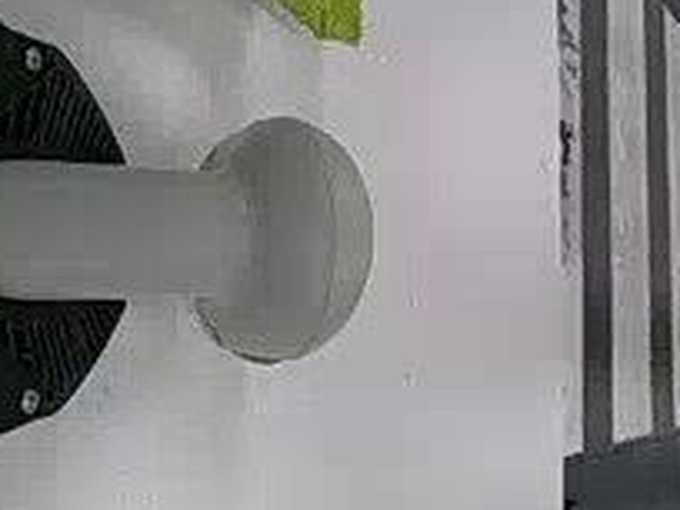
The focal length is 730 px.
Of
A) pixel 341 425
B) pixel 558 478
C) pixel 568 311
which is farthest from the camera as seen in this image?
pixel 568 311

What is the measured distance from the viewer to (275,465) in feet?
0.973

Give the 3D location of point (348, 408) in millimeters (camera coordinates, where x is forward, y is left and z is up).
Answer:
(335, -4, -70)

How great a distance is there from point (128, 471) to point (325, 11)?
0.176m

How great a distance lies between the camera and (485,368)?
437 mm

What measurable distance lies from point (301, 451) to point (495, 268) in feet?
0.639

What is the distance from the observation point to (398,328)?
368mm

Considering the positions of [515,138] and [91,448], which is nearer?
[91,448]

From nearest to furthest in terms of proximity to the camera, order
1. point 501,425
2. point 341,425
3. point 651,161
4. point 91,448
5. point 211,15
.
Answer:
point 91,448
point 211,15
point 341,425
point 501,425
point 651,161

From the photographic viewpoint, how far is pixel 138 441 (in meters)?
0.247

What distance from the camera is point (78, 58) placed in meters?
0.231

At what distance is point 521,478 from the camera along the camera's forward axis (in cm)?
46.8

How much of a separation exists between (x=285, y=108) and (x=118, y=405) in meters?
0.139

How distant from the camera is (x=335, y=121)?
0.332 meters

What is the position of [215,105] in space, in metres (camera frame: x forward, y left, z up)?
(0.276, 0.048, 0.058)

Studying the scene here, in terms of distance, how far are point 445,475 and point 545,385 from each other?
13.7 cm

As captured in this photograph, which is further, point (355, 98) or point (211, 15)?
point (355, 98)

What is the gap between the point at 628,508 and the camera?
3.000 meters

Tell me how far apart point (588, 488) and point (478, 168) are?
8.261 ft

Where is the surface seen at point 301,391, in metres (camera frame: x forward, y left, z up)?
(0.311, 0.016, -0.058)

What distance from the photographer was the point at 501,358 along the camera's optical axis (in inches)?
17.83

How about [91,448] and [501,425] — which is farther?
[501,425]

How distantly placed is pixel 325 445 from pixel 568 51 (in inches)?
104.16
